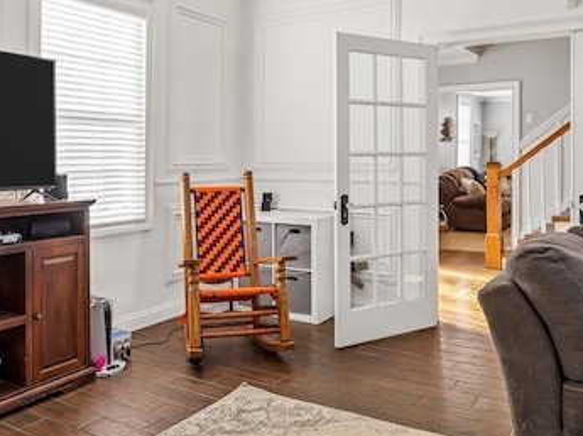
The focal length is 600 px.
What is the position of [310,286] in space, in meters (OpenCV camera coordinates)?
(0.14, 0.48, 4.46)

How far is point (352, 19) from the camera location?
15.0 ft

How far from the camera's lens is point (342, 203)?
12.6ft

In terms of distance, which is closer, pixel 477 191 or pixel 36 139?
pixel 36 139

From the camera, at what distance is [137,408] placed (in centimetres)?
300

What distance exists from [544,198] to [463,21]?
9.30 ft

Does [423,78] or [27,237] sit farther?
[423,78]

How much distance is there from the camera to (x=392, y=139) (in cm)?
437

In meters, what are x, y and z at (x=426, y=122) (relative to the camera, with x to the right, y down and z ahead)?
(0.95, -0.68, 4.19)

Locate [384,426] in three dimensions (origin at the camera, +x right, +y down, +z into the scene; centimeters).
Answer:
(41, 90, 277)

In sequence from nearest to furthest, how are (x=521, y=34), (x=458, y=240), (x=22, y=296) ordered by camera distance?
(x=22, y=296), (x=521, y=34), (x=458, y=240)

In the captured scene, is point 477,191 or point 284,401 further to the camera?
point 477,191

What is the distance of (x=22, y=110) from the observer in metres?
3.05

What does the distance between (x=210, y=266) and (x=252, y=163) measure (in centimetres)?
140

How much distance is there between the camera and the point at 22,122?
3.05 metres

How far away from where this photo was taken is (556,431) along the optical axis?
79.8 inches

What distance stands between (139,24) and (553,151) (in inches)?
173

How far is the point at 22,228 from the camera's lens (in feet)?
10.4

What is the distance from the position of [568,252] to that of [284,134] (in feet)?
10.4

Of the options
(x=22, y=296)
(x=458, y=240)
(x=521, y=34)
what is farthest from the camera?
(x=458, y=240)

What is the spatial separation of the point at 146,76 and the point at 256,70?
1149 millimetres

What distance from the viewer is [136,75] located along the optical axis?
13.5ft

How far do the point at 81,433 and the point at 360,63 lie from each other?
280 centimetres
